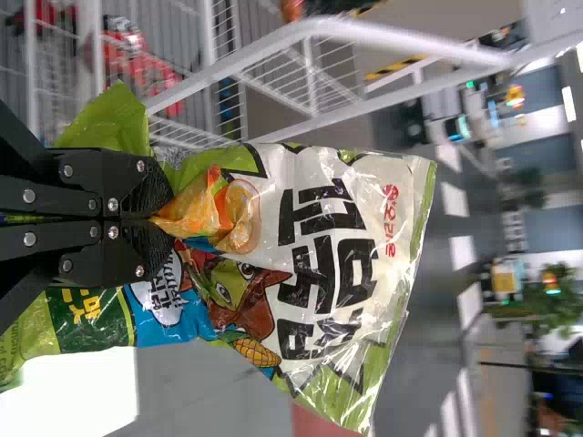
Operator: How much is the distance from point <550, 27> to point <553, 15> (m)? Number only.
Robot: 0.015
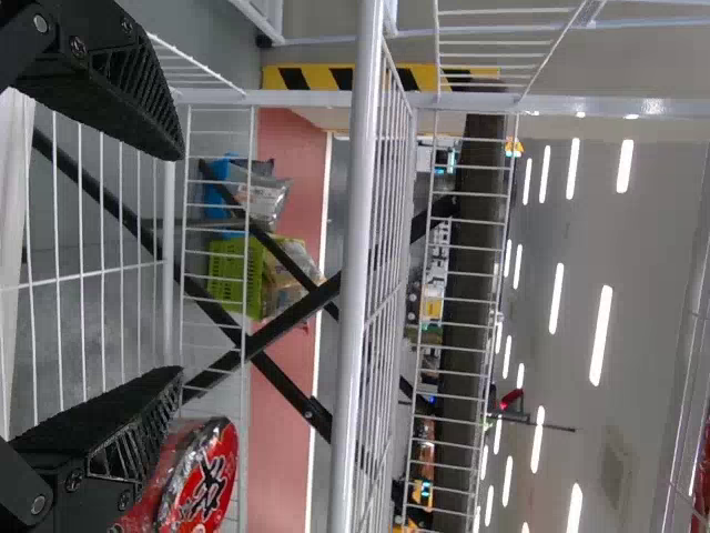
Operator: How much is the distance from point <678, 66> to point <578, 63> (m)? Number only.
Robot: 0.268
